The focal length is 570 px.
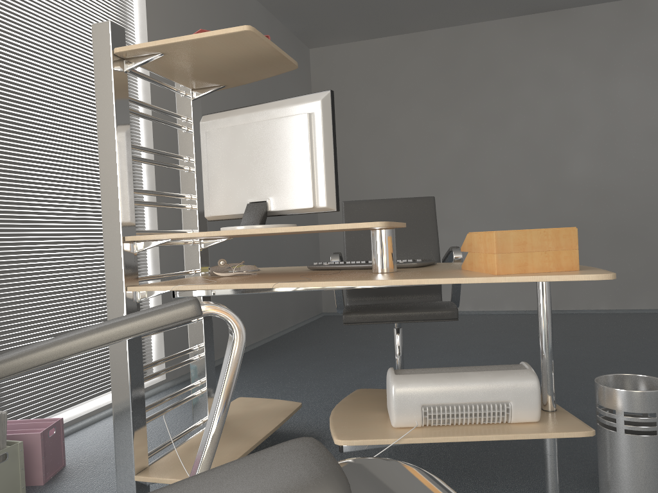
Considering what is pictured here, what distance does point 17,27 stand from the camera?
2.58m

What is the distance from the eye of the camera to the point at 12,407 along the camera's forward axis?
8.09 feet

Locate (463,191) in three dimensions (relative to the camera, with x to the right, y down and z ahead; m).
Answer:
(1.40, -0.57, 5.92)

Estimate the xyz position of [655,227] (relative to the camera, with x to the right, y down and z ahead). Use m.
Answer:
(3.10, -0.18, 5.41)

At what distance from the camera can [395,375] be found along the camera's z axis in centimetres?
169

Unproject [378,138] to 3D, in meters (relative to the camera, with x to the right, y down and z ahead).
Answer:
(0.54, -1.17, 6.17)

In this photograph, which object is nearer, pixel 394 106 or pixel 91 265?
pixel 91 265

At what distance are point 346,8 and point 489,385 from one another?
4.50 meters

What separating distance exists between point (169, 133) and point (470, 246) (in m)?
2.49

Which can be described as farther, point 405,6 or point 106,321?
point 405,6

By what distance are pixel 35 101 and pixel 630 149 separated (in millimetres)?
5095

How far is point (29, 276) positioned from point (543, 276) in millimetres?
2235

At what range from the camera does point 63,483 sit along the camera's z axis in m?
2.09

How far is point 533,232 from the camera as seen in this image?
4.93ft

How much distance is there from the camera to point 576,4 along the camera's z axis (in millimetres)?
5494

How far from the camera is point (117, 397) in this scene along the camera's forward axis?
5.92 feet

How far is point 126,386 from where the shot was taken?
179 centimetres

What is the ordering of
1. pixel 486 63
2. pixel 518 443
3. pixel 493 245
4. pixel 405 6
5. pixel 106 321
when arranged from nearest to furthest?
pixel 106 321 → pixel 493 245 → pixel 518 443 → pixel 405 6 → pixel 486 63

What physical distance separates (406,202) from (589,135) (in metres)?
3.46

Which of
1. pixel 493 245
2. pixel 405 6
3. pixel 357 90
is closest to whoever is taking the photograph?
pixel 493 245

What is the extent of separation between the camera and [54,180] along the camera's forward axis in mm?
2756

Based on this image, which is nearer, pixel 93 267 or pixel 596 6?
pixel 93 267

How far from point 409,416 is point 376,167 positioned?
4736mm
